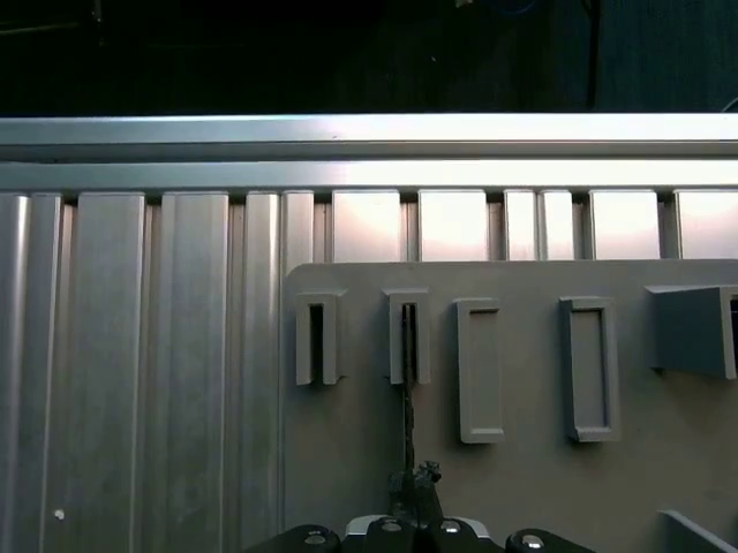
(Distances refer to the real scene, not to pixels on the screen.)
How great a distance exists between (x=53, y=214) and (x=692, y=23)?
1.374 m

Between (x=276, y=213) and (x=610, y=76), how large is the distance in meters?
1.121

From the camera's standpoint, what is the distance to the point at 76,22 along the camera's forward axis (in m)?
1.024

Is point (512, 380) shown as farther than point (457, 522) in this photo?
Yes

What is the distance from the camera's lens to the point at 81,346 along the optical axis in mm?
202

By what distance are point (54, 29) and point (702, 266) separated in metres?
1.317

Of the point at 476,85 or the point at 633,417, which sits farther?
the point at 476,85

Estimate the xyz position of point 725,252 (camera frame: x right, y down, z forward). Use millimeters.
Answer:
(165, -14, 208)

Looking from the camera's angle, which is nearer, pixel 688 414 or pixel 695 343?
pixel 695 343

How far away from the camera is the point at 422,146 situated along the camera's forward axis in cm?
20.8

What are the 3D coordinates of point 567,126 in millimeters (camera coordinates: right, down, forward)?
(92, -72, 209)

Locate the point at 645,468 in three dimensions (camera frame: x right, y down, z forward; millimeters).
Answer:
(120, 80, 195)

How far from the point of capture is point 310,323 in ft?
0.581

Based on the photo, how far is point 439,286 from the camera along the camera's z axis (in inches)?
7.84

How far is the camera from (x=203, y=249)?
0.673 ft

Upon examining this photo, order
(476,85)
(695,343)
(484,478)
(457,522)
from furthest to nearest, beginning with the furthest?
(476,85) → (484,478) → (695,343) → (457,522)

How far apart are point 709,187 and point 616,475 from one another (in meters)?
0.138

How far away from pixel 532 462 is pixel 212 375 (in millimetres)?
144

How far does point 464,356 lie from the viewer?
18.7 cm

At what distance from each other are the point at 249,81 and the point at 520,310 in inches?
39.39

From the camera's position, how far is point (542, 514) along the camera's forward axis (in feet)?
0.638

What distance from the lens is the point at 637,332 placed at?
198mm

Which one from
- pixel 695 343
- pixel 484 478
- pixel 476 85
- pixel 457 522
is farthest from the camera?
pixel 476 85
